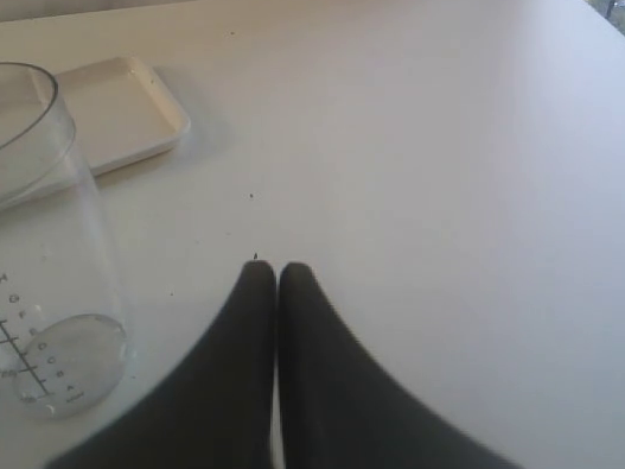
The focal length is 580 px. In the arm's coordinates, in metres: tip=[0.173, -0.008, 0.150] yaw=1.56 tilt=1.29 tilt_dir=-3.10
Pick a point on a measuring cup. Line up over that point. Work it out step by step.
Measuring cup: at (2, 257)
Where the gripper would land: below the picture
Gap right in the picture ~ -0.104 m
Gap up in the picture ~ 0.074 m
Picture right, in the arm's axes = (cos(yaw), sin(yaw)) = (cos(1.56), sin(1.56)) = (0.011, 1.000)
Picture up, in the arm's axes = (-sin(yaw), cos(yaw)) = (-1.000, 0.011)
Move = gap right * picture right + gap up * picture up = -0.104 * (0.011, 1.000) + 0.074 * (-1.000, 0.011) = (-0.075, -0.103) m
Goal = tip + move = (0.173, -0.008) + (-0.075, -0.103) = (0.098, -0.111) m
Length of the move = sqrt((-0.075)**2 + (-0.103)**2) = 0.127 m
Lined up before the move (within 0.02 m)? 0.127 >= 0.02, so no
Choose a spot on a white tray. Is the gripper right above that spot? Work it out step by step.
White tray: at (129, 119)
Where the gripper would land: below the picture
Gap right in the picture ~ -0.148 m
Gap up in the picture ~ 0.357 m
Picture right, in the arm's axes = (cos(yaw), sin(yaw)) = (cos(1.56), sin(1.56)) = (0.011, 1.000)
Picture up, in the arm's axes = (-sin(yaw), cos(yaw)) = (-1.000, 0.011)
Move = gap right * picture right + gap up * picture up = -0.148 * (0.011, 1.000) + 0.357 * (-1.000, 0.011) = (-0.359, -0.144) m
Goal = tip + move = (0.173, -0.008) + (-0.359, -0.144) = (-0.186, -0.152) m
Length of the move = sqrt((-0.359)**2 + (-0.144)**2) = 0.387 m
Lined up (within 0.02 m)? 0.387 >= 0.02, so no
